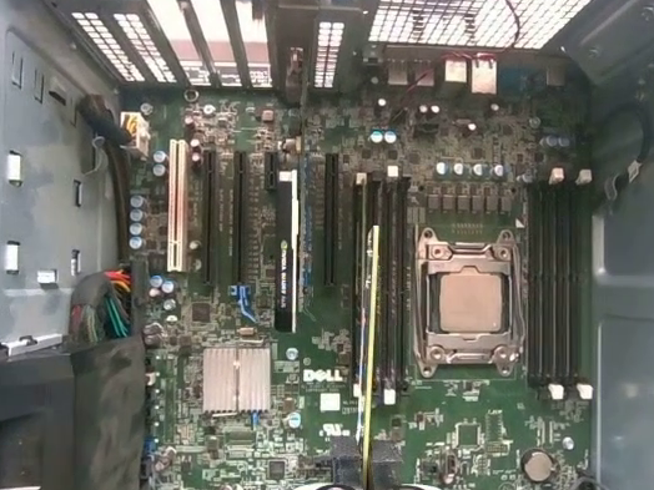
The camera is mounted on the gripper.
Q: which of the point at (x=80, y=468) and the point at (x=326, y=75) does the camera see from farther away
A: The point at (x=326, y=75)
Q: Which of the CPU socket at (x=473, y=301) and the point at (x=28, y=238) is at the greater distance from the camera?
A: The CPU socket at (x=473, y=301)
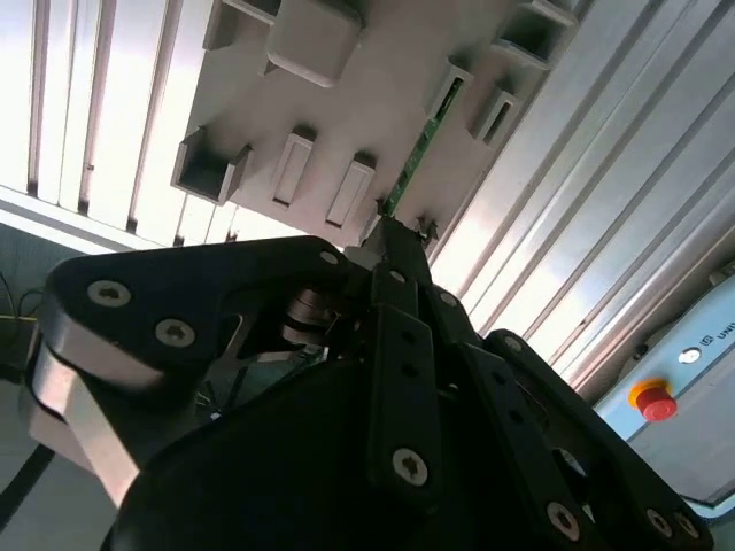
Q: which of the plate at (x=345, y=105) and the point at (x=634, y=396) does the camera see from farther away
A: The point at (x=634, y=396)
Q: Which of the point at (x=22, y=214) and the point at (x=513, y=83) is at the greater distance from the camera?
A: The point at (x=22, y=214)
